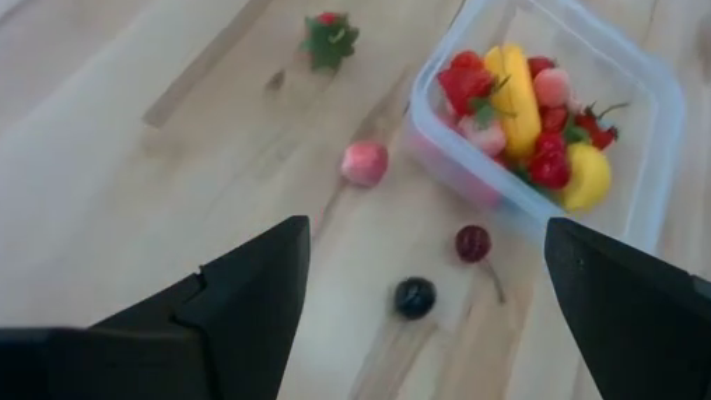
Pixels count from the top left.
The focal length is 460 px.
Edge to edge, the red berry near 473,238 spans 0.8 inches.
The pink berry near 364,164 has a depth from the camera of 10.6 inches.
Width-wise, the pink berry near 364,164 comes in at 1.0 inches.
